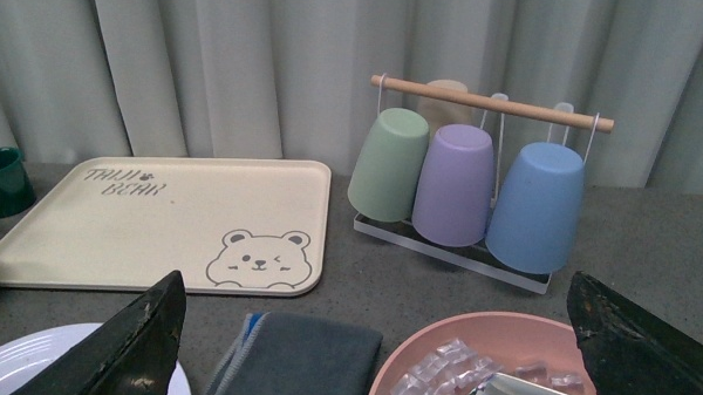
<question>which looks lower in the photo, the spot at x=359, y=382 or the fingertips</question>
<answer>the spot at x=359, y=382</answer>
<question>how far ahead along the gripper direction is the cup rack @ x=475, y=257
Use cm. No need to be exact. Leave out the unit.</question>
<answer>32</answer>
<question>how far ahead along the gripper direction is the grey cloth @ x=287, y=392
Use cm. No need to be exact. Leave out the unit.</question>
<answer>16</answer>
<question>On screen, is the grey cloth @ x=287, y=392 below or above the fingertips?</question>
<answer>below</answer>
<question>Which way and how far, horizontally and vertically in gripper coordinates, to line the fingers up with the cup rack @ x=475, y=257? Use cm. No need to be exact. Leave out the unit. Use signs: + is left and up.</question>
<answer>-15, -26</answer>
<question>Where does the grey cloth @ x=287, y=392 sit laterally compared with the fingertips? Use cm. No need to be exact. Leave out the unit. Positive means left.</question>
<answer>+4</answer>
